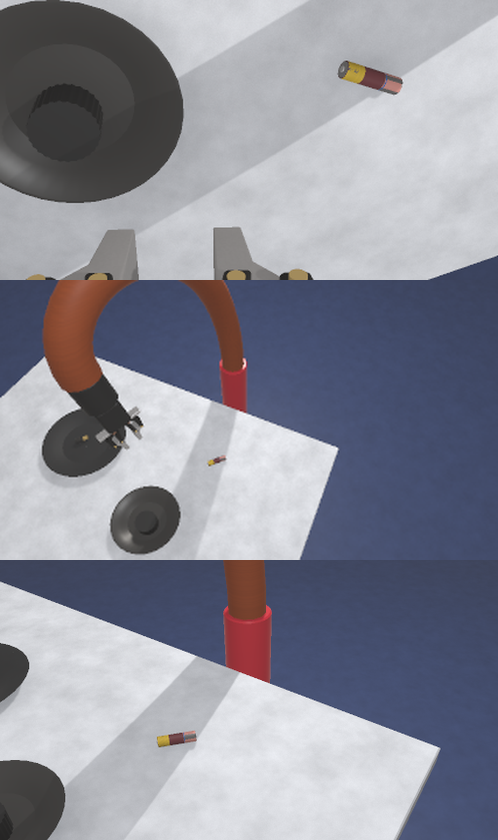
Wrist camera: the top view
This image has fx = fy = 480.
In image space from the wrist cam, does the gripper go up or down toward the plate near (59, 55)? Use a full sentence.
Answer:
In the camera picture, the jaws need to travel toward the plate near (59, 55) by going up.
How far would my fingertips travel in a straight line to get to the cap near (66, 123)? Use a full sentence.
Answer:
The cap near (66, 123) is located 8.6 in from the end effector's fingertips.
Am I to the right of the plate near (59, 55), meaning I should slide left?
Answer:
Yes.
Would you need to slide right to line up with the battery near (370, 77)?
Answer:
Yes.
